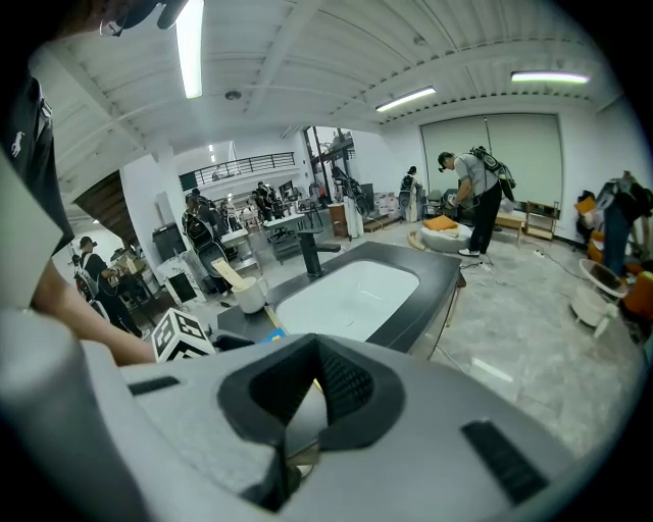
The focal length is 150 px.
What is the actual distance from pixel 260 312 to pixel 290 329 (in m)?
0.12

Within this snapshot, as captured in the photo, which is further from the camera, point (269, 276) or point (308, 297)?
point (269, 276)

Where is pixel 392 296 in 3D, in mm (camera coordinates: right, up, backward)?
(240, -117, -472)

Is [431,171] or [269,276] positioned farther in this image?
[431,171]

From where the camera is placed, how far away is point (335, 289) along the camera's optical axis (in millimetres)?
568

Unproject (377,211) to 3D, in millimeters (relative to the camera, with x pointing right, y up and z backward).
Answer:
(1716, 1469, -4307)

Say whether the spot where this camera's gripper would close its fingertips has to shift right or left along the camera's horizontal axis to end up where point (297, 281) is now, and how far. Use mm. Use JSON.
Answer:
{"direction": "left", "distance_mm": 78}

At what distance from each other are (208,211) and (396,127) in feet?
16.74

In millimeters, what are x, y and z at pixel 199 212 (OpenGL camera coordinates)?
(-1633, 659, -1741)

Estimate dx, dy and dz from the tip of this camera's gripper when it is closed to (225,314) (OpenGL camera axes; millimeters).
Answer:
(-313, -132, -360)

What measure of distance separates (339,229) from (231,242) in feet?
7.34

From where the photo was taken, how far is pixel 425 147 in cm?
310.1

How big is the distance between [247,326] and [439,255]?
74.6cm

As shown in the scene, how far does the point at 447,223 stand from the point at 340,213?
207.3cm

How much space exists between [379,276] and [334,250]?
21.3 cm

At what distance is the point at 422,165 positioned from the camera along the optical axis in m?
3.31

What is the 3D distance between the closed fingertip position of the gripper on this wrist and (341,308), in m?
0.43

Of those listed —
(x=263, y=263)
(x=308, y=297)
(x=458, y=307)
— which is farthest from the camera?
(x=263, y=263)

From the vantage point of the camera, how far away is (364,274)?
60.8cm

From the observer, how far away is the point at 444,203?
9.554ft

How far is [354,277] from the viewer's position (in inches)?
23.87

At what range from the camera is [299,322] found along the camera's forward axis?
44.8 centimetres

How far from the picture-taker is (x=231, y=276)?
47.0cm

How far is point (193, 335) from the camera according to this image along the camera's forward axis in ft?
0.62

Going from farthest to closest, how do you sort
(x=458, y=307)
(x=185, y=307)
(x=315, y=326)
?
(x=185, y=307) → (x=458, y=307) → (x=315, y=326)

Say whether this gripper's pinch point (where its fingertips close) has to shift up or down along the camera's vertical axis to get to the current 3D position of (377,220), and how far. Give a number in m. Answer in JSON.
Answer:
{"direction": "up", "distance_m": 1.091}

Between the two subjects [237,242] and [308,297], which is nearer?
[308,297]
